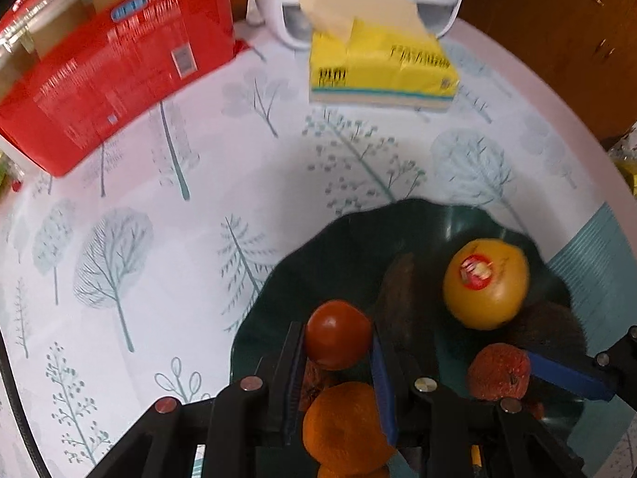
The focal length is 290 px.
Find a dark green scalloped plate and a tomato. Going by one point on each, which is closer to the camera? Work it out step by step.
Dark green scalloped plate: at (344, 263), depth: about 16.8 cm
Tomato: at (338, 332), depth: about 10.5 cm
Depths: 10.5 < 16.8
Closer to the camera: tomato
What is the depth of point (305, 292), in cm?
16.0
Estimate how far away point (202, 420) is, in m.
0.065
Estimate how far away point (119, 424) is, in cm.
14.0
